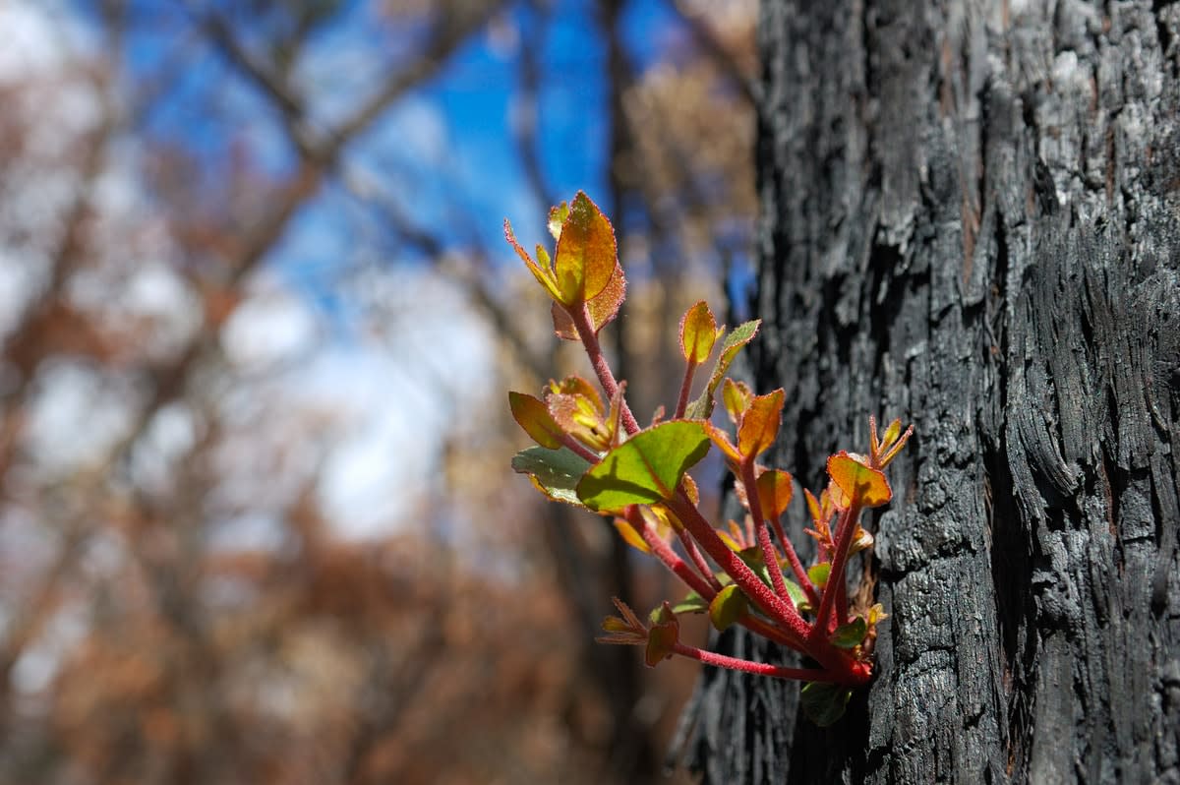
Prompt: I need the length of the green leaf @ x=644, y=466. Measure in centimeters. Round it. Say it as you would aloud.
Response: Three centimetres

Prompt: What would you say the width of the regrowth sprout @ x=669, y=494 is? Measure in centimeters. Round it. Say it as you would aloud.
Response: Seven centimetres

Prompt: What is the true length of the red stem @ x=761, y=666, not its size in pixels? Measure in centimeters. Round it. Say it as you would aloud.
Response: Four centimetres

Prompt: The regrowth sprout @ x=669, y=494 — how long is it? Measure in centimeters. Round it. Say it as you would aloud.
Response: Thirteen centimetres

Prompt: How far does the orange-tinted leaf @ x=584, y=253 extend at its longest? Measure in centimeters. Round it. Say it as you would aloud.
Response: Two centimetres

